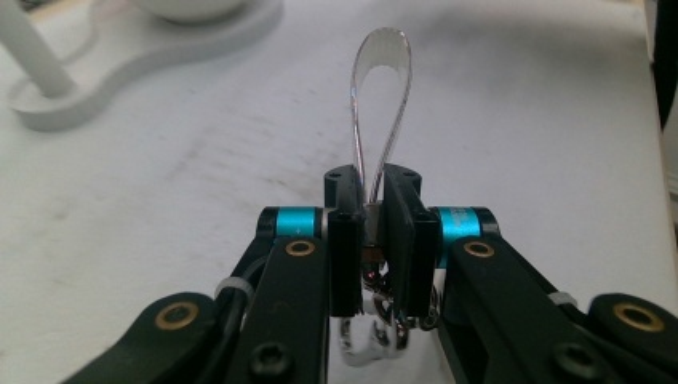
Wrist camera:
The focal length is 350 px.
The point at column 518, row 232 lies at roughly 0.178 meters from the camera.
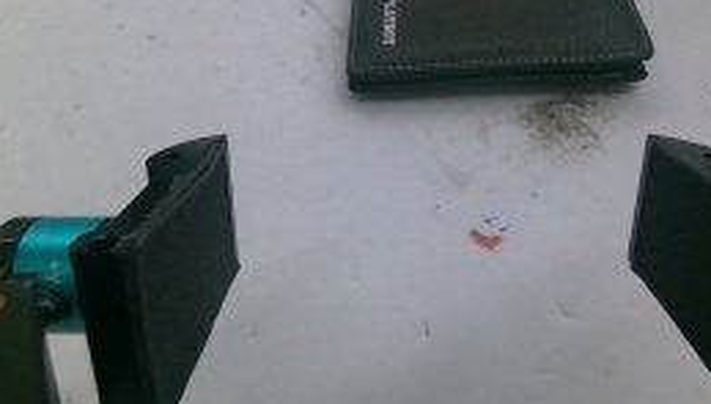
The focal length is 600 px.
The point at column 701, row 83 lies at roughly 0.191 meters from the camera.
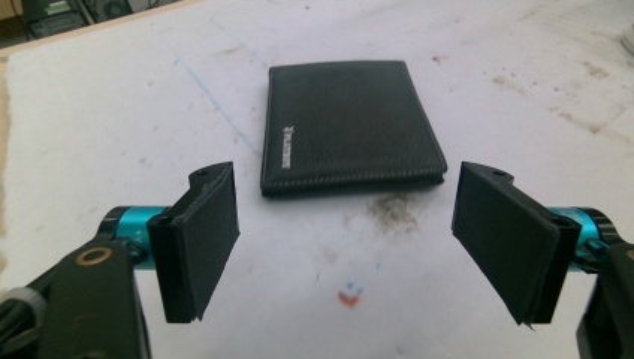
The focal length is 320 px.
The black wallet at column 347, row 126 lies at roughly 0.191 meters from the camera.
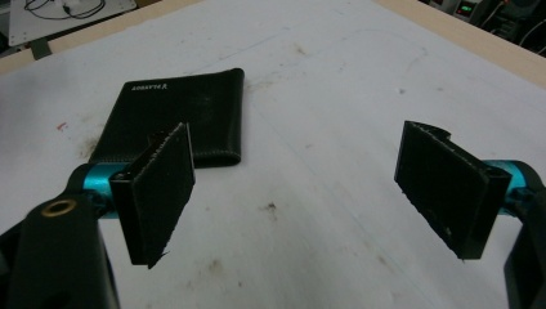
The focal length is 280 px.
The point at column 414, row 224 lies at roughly 0.173 meters from the camera.
